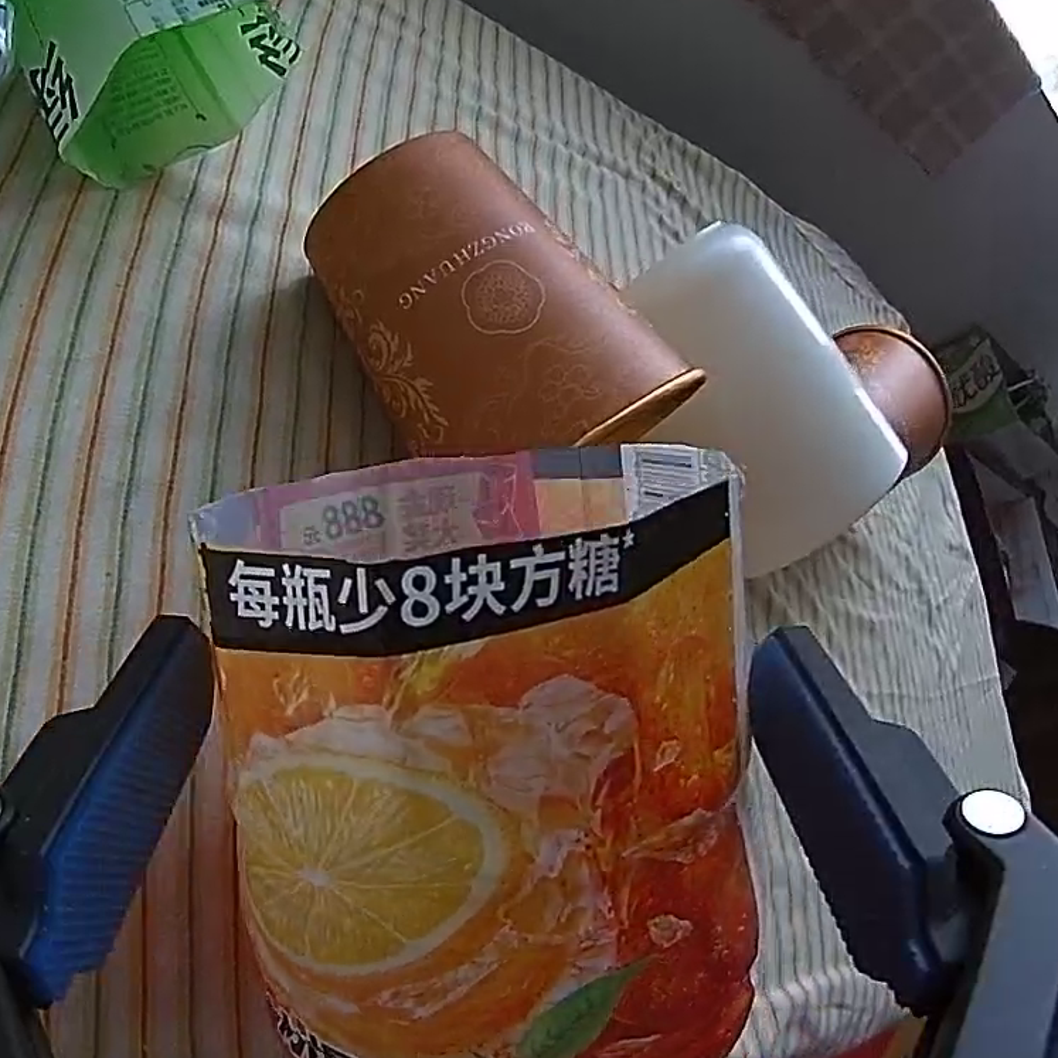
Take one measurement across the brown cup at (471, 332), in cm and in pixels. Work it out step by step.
Real size ≈ 5.5 cm
Edges: (389, 414), (565, 240)
Size in pixels = sqrt((565 - 389)^2 + (414 - 240)^2) = 247 px
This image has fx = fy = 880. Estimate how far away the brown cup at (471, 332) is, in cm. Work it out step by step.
Depth = focal length * real size / size in pixels = 880 * 5.5 / 247 = 19.6 cm
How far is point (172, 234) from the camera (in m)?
0.199
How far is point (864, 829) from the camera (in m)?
0.075
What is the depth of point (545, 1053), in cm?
8.2
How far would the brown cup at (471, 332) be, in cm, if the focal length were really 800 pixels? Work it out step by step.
Depth = focal length * real size / size in pixels = 800 * 5.5 / 247 = 17.8 cm
